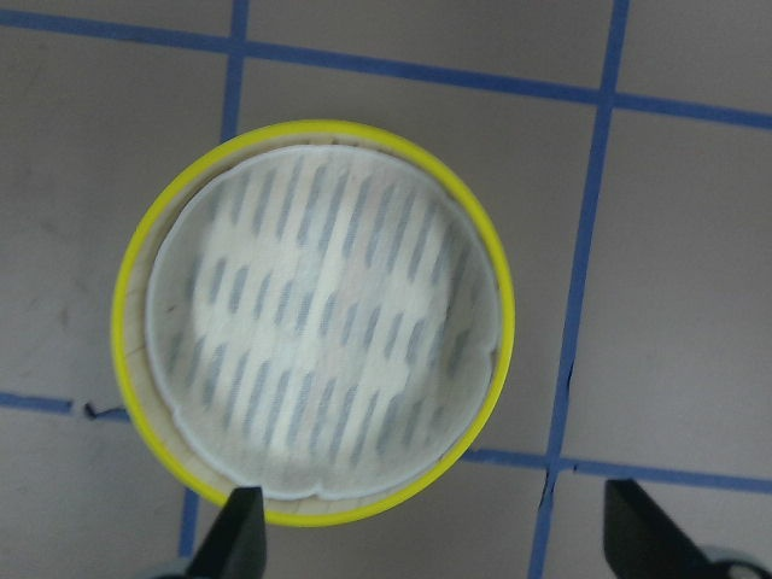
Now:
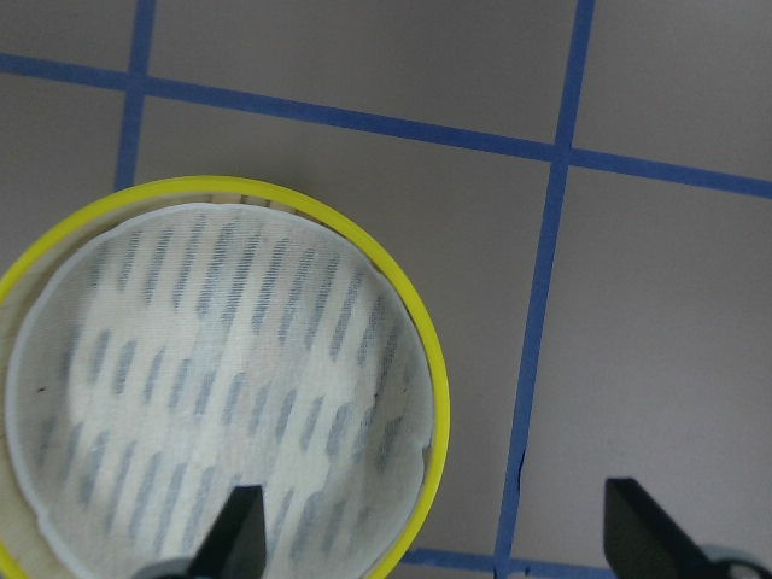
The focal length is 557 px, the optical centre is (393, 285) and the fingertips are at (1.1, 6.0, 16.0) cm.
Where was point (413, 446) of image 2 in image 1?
[480, 352]
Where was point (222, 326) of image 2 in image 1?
[318, 253]
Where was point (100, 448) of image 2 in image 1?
[220, 357]
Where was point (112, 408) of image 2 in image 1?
[229, 324]
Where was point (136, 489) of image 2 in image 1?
[249, 392]
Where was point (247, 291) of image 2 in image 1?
[339, 222]
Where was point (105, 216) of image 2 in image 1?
[224, 160]
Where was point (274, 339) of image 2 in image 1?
[362, 263]
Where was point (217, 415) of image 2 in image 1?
[315, 329]
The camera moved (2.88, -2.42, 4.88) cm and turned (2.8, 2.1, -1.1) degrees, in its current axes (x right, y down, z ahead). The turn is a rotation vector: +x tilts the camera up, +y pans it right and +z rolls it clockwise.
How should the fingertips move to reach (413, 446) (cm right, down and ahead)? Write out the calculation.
Same point in image 1: (480, 352)
Lens distortion: small
With the camera's turn undone = (480, 352) rotated by (-2.8, -2.1, 1.1) degrees = (458, 381)
Shift in y = 381 - 446 = -65 px
Pixels from centre = 381 - 285 = 96 px
Depth = (focal length * move down - pixels from centre * move ahead) / shift = (557 * (-2.42) - 96 * 4.88) / (-65) = (-1347.94 - 468.48) / (-65) = -1816.42 / (-65) = 27.9 cm
Right of the camera = (x - centre x) * depth / focal length = (413 - 393) * 27.9 / 557 = 1.0 cm
Down from the camera = (y - centre y) * depth / focal length = (446 - 285) * 27.9 / 557 = 8.1 cm
From the fingertips = (right, down, depth) - fingertips = (1.0, 8.1, 27.9) - (1.1, 6.0, 16.0) = (-0.1, 2.1, 11.9) cm
Would closing now pinch that exact spot? no
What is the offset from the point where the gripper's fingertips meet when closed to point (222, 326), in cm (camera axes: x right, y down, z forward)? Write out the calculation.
Same point in image 1: (318, 253)
Lens distortion: small
With the camera's turn undone = (318, 253) rotated by (-2.8, -2.1, 1.1) degrees = (298, 279)
Shift in x = 298 - 222 = 76 px
Pixels from centre = 298 - 393 = -95 px
Depth = (focal length * move right - pixels from centre * move ahead) / shift = (557 * 2.88 - (-95) * 4.88) / 76 = (1604.16 - (-463.6)) / 76 = 2067.76 / 76 = 27.2 cm
Right of the camera = (x - centre x) * depth / focal length = (222 - 393) * 27.2 / 557 = -8.4 cm
Down from the camera = (y - centre y) * depth / focal length = (326 - 285) * 27.2 / 557 = 2.0 cm
From the fingertips = (right, down, depth) - fingertips = (-8.4, 2.0, 27.2) - (1.1, 6.0, 16.0) = (-9.5, -4.0, 11.2) cm
Would closing now pinch that exact spot? no
